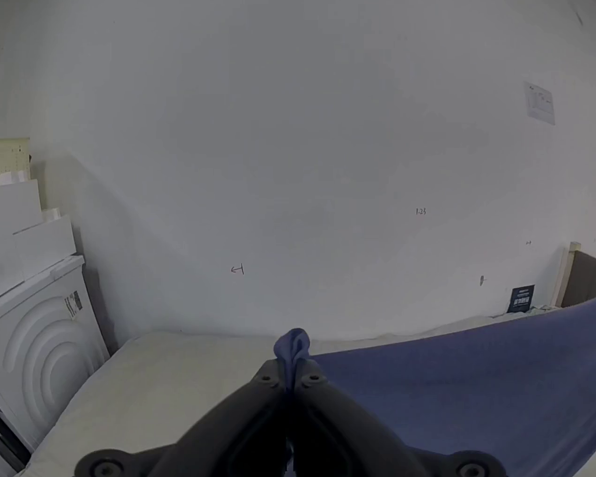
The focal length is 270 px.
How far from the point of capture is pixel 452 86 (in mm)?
752

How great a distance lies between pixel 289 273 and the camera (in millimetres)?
900

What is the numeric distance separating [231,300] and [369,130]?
0.747m

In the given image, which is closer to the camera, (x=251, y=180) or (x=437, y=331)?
(x=251, y=180)

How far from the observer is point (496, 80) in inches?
29.12

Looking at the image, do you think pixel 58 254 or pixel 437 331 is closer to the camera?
pixel 58 254

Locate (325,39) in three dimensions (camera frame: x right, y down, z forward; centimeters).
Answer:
(9.4, -64.6, 70.9)

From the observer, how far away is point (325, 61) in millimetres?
730

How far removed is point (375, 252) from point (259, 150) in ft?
1.675

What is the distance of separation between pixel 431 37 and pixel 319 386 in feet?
3.630

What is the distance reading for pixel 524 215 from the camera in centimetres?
87.3

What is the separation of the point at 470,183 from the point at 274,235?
29.18 inches

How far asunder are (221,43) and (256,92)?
0.221 m

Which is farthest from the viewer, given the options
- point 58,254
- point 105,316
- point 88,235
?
point 105,316

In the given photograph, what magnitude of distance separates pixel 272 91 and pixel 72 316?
1.015 metres

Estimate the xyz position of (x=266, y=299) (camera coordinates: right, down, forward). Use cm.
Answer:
(-11.1, 21.6, 92.1)

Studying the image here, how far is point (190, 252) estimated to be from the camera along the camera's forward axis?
34.51 inches

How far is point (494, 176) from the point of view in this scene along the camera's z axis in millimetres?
833

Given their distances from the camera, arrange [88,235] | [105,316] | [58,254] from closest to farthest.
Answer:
[58,254]
[88,235]
[105,316]

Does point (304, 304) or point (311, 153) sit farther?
point (304, 304)

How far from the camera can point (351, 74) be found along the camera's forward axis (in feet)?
2.436

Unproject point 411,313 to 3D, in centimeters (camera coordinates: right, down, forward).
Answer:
(44.2, 28.8, 95.1)

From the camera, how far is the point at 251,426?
6.3cm
